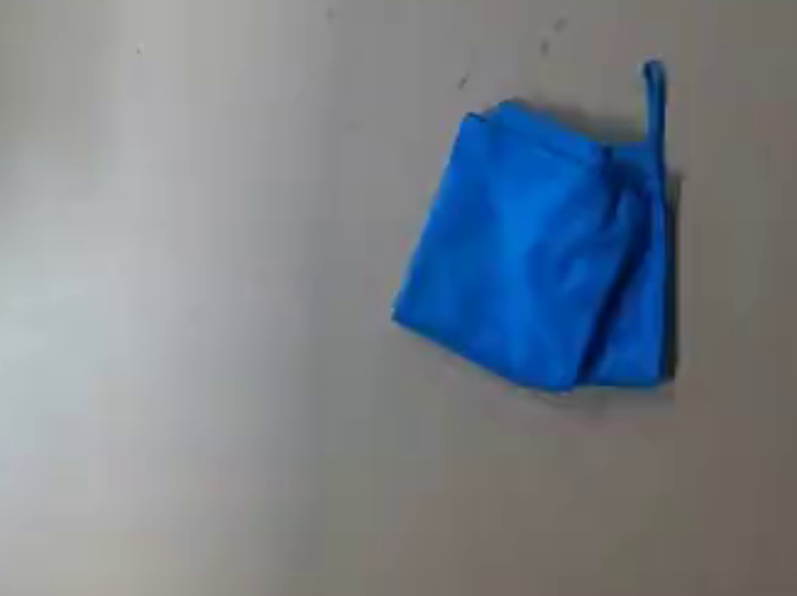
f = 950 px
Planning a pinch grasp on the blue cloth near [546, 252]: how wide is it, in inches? 5.8 inches
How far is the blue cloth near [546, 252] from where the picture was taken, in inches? 21.5 inches
